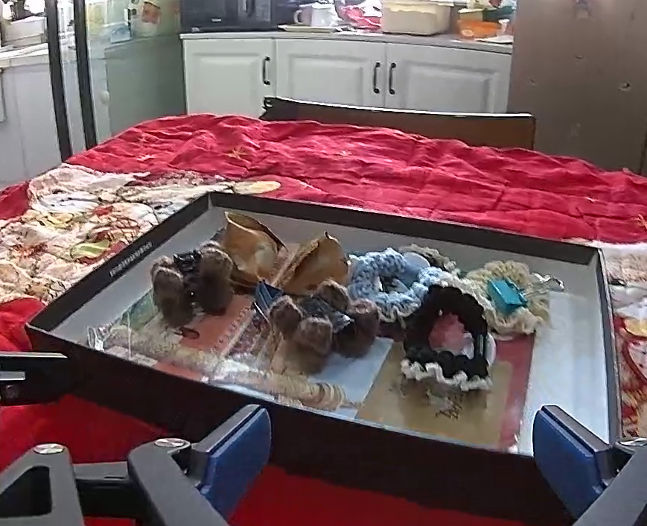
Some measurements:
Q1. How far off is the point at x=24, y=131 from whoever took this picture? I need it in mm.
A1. About 2501 millimetres

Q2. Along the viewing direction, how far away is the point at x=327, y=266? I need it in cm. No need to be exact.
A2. About 36 centimetres

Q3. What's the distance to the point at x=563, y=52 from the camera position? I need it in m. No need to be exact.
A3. About 1.27 metres

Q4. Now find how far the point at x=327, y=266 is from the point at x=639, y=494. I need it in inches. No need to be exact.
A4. About 12 inches

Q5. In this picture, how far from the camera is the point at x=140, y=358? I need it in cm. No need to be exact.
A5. About 32 centimetres

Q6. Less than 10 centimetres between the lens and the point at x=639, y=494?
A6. Yes

